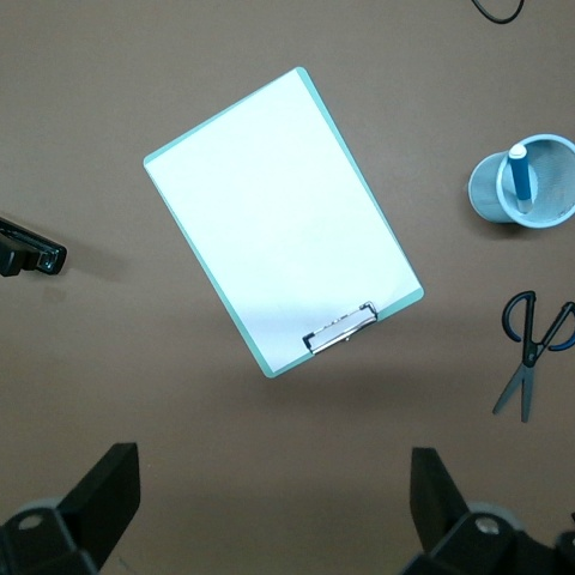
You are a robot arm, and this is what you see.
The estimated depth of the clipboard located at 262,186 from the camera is 554 millimetres.
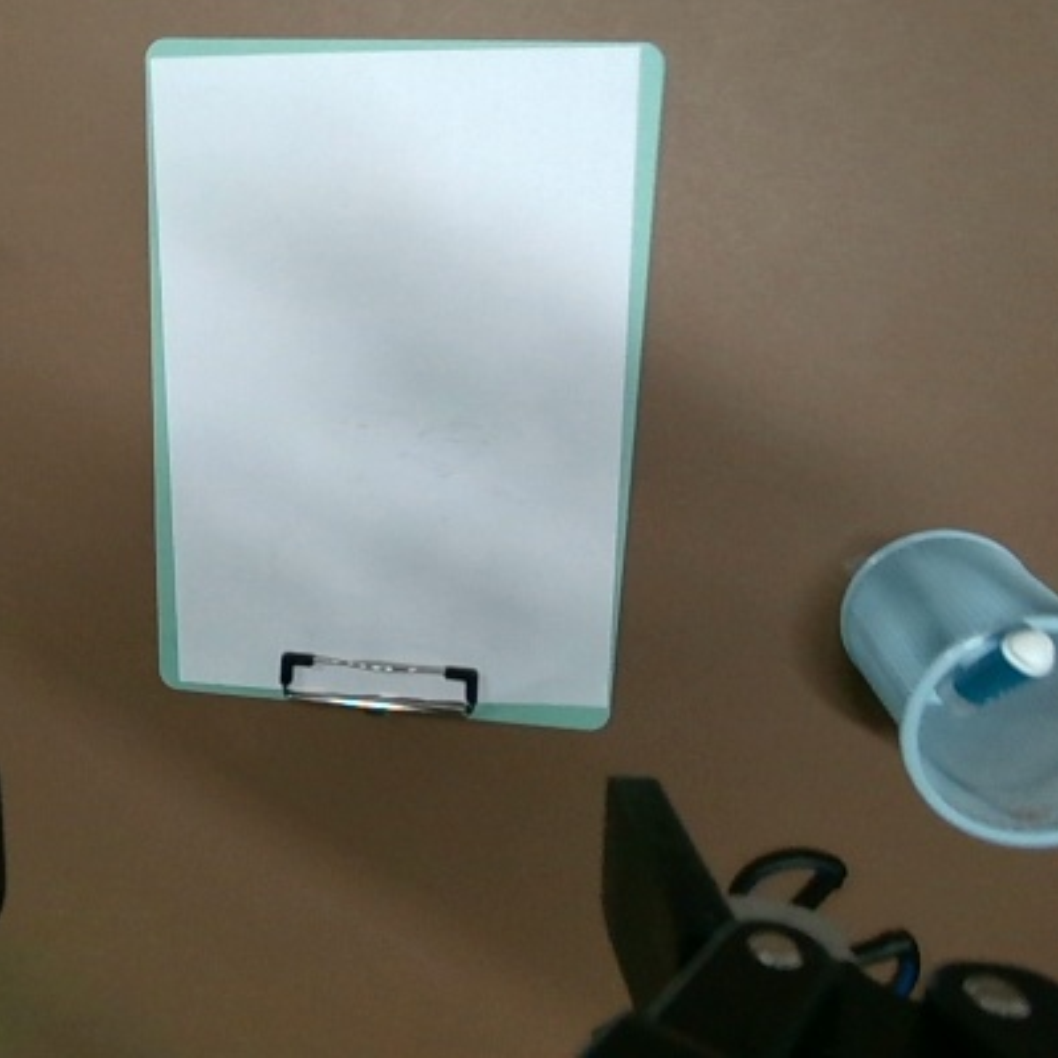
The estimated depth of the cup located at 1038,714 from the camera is 415 millimetres.
